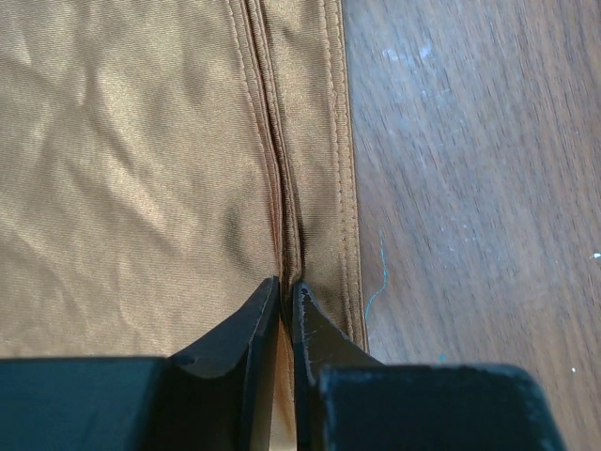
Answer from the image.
The forward offset of the cloth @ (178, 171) from the gripper's fingertips along the tool axis is 3 centimetres.
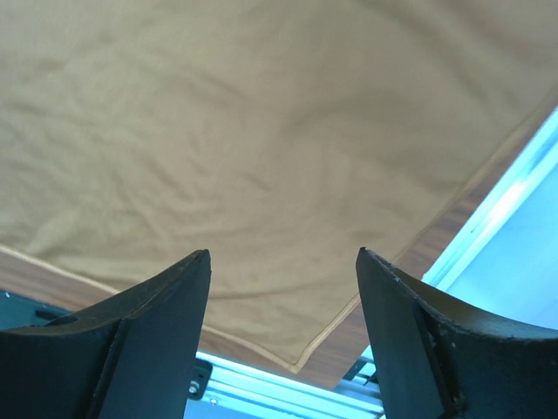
The forward offset of the cloth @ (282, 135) from the gripper's fingertips along the tool axis is 11 centimetres.
